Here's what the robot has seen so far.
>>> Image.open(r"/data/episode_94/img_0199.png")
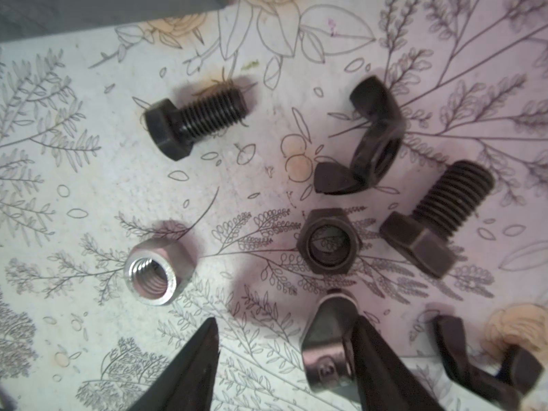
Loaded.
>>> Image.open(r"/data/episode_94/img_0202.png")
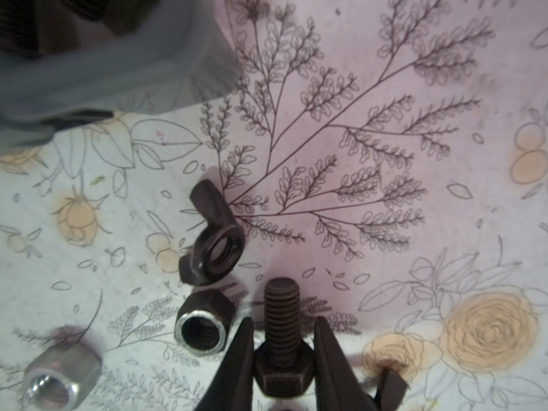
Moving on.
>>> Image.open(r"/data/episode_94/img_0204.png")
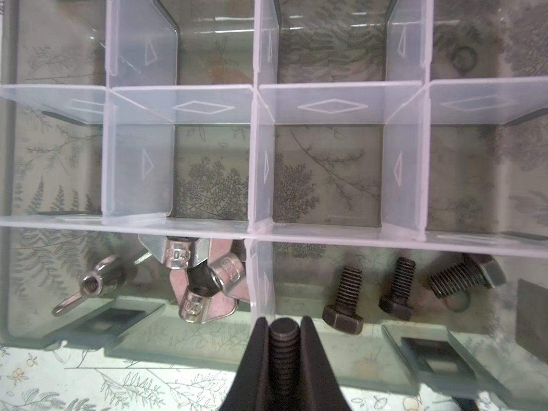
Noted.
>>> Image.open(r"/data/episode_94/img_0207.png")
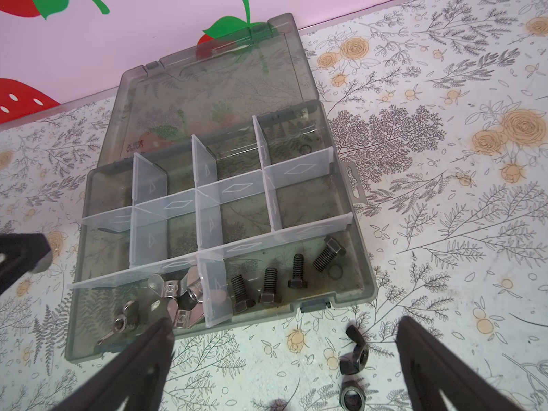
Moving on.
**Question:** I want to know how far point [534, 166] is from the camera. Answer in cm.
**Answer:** 22.4

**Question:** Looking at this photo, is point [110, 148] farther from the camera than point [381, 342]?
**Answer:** Yes

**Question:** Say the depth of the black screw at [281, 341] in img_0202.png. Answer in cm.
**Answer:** 8.3

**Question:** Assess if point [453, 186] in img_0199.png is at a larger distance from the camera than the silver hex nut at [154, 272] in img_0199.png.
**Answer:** No

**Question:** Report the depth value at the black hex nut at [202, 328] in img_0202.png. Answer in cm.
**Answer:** 9.5

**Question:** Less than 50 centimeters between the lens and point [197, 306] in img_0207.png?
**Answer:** Yes

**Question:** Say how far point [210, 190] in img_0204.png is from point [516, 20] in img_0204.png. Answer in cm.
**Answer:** 22.0

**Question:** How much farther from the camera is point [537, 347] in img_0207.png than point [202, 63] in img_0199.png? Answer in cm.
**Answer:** 9.8

